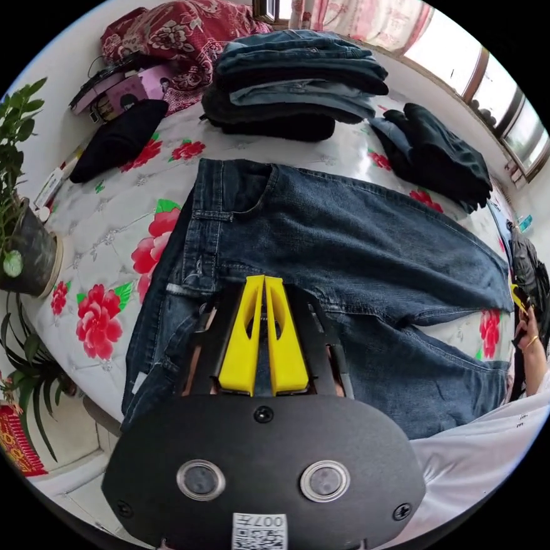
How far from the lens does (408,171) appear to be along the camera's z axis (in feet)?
1.12

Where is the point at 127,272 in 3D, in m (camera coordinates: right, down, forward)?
(-0.260, -0.005, 0.244)

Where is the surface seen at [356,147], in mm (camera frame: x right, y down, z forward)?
(234, -359, 390)

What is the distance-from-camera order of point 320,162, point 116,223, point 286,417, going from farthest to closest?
point 320,162 → point 116,223 → point 286,417

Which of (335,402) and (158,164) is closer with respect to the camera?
(335,402)

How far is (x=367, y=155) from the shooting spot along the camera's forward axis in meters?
0.38

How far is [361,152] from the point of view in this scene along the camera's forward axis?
38.4 cm

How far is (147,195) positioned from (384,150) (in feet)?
2.15

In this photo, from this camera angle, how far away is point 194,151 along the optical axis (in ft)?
1.10

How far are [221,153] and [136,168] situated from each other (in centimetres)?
24.1

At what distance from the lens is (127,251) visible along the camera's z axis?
0.25 m

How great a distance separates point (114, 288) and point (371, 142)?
2.503 ft

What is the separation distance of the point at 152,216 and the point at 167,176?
0.357ft

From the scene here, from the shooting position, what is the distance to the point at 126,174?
1.023 feet

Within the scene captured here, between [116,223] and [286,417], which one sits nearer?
[286,417]

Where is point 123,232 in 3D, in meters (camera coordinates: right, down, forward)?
(-0.300, -0.086, 0.264)

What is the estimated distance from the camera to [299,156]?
1.139ft

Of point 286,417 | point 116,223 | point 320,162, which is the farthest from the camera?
point 320,162

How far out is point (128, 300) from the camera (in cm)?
23.1

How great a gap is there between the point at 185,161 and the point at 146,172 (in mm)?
105

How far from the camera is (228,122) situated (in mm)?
308

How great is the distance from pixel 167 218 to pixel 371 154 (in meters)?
0.54
